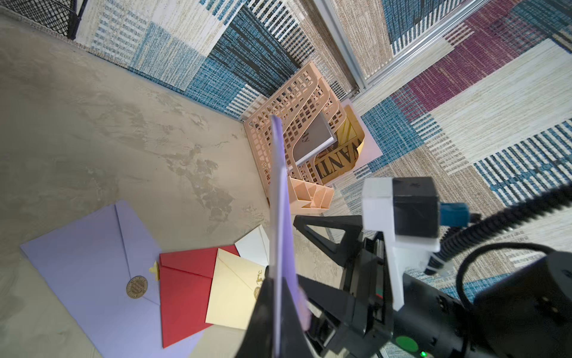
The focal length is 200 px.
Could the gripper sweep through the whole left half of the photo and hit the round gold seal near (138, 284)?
Yes.
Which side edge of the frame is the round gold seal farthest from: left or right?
Right.
